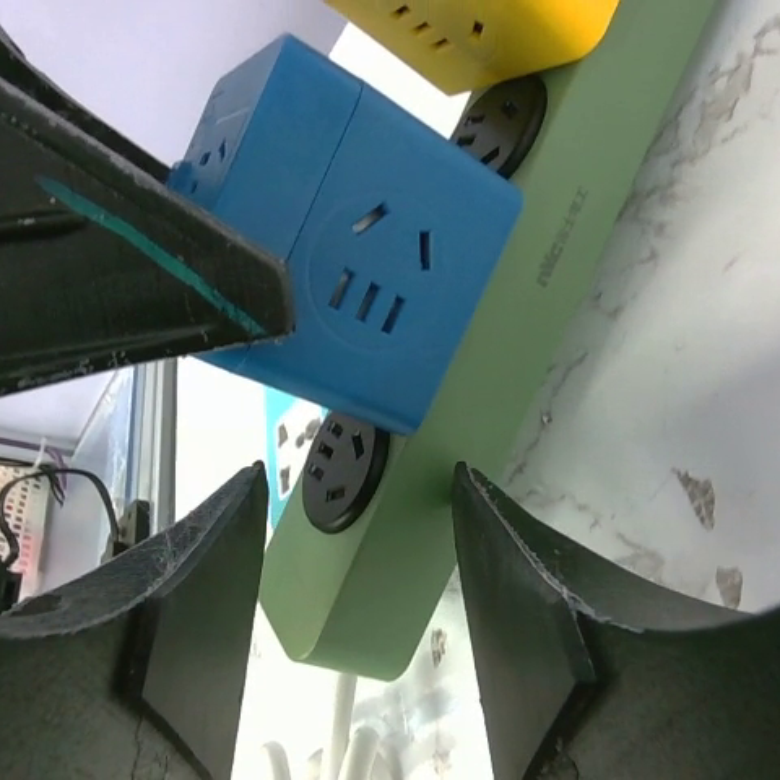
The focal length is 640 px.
Give the along-axis distance from the fingertip plane to the yellow cube. Give it in centimetres.
8.2 centimetres.

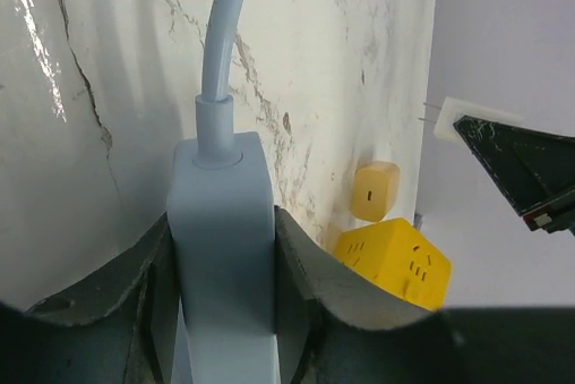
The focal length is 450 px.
Give the along-axis distance from the fingertip plane to the yellow cube @ (388,252). Give it in centimetres.
6.0 centimetres.

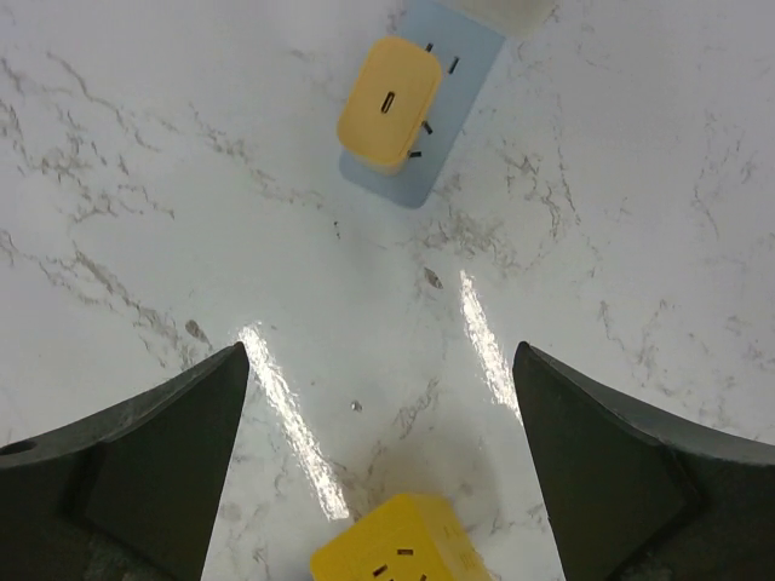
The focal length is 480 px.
Give the along-axis distance from the fingertip plane to the square yellow plug @ (400,79). Give it in centimetres.
8.4 centimetres.

